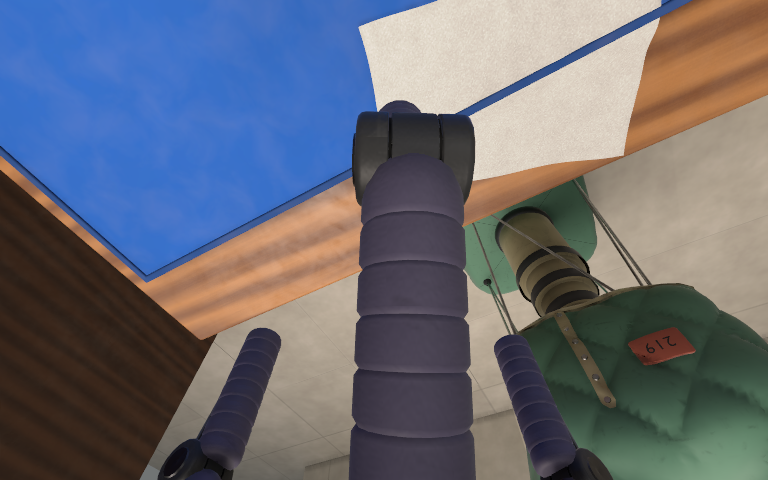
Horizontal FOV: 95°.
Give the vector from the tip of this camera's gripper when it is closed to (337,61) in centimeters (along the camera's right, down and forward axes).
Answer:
(-5.0, -19.8, 22.8)

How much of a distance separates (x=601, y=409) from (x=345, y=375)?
1492 mm

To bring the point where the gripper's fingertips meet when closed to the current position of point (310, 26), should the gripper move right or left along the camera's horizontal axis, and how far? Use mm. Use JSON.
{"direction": "left", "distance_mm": 74}

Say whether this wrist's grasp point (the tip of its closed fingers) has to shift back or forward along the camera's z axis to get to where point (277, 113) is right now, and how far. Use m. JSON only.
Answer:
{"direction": "forward", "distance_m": 0.255}

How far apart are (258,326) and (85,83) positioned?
139.7 centimetres

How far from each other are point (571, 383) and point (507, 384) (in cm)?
47.8

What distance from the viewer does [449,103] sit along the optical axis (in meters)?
0.378

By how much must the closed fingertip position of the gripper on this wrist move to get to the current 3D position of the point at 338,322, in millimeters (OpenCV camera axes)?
(-210, 359, 1474)

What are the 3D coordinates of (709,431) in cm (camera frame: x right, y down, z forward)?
(38.3, 22.6, 41.5)

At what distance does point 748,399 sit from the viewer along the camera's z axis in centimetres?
41.7

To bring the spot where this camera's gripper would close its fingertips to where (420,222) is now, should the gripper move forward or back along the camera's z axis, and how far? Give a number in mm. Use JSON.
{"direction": "back", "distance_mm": 89}

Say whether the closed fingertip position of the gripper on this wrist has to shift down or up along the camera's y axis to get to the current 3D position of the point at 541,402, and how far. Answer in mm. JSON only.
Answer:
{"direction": "down", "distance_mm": 37}

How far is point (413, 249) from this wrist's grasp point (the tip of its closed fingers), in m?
0.092

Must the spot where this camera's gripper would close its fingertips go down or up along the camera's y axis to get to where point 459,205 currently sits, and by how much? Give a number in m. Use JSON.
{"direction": "up", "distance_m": 0.021}

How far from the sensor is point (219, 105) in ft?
1.251

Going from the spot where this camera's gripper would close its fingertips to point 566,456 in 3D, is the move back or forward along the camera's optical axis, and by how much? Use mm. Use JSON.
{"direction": "back", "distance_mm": 28}

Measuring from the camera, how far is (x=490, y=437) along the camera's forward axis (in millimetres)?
1888

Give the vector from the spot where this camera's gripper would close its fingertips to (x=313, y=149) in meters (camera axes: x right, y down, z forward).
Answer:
(-0.084, -0.121, 0.277)

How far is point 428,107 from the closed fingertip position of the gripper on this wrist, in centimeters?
30.0

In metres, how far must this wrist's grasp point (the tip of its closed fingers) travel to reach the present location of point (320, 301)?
1.456
